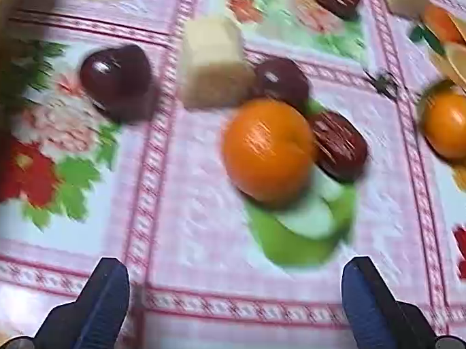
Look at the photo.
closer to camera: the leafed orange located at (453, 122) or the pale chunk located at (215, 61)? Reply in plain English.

It's the pale chunk.

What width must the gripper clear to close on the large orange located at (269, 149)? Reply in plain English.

Roughly 3.4 centimetres.

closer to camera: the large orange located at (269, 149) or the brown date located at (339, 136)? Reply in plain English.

The large orange is the nearer one.

